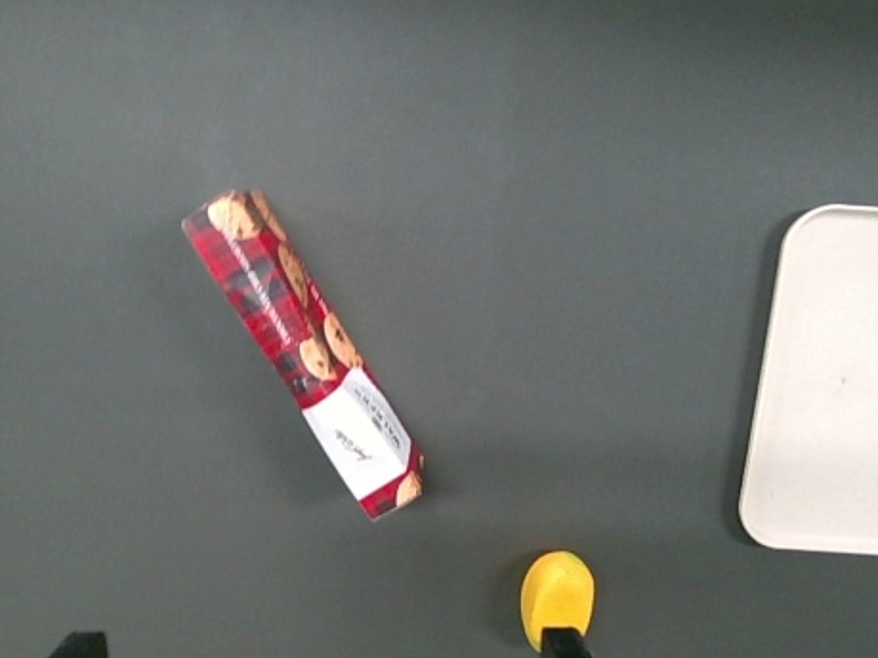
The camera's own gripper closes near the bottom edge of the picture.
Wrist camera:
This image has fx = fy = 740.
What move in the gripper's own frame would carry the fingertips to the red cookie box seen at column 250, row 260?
Left 6 cm / up 9 cm / forward 33 cm.

